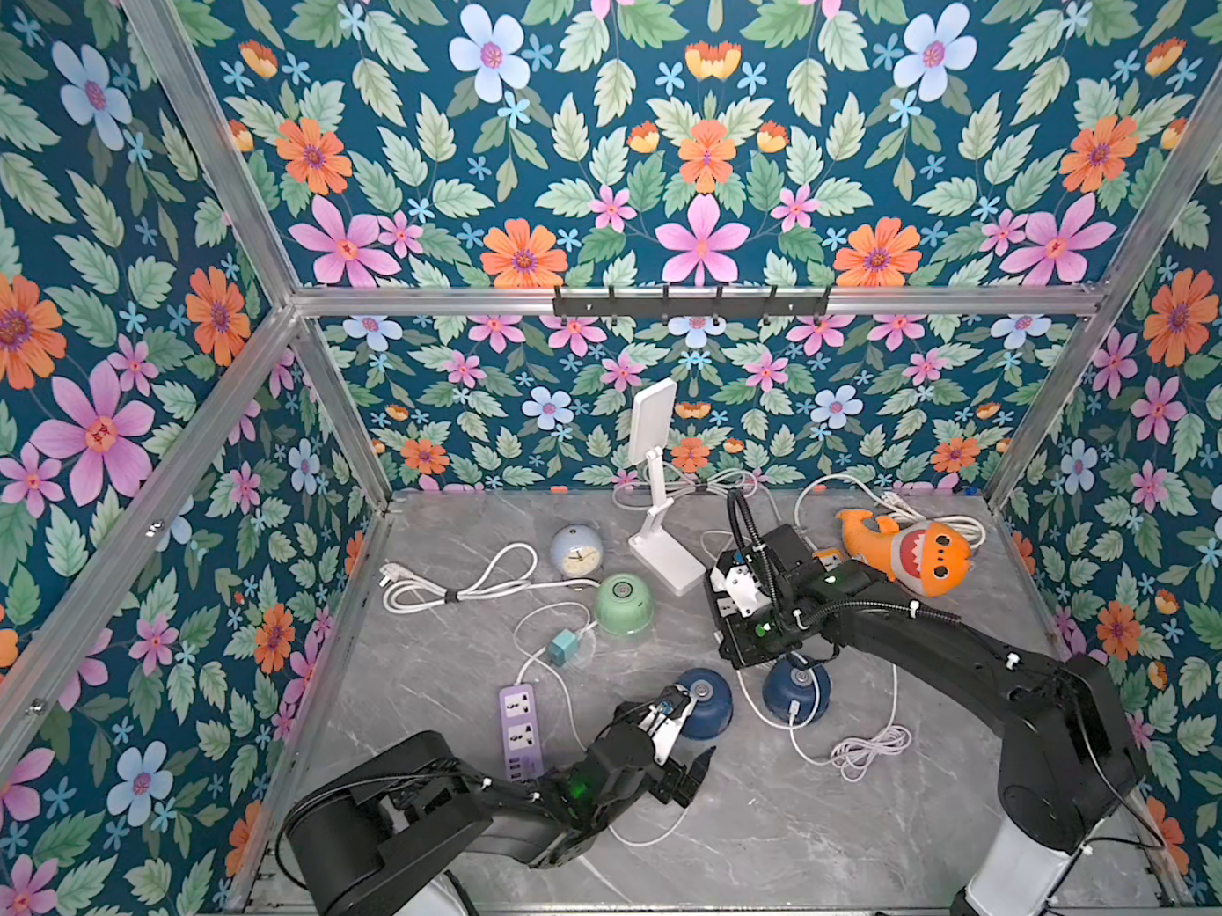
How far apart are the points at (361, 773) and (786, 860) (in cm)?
56.5
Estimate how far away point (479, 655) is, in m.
1.013
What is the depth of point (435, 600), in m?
1.064
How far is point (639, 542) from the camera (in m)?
1.120
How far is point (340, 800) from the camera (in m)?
0.471
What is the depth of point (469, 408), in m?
1.117
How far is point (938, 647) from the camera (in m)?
0.563
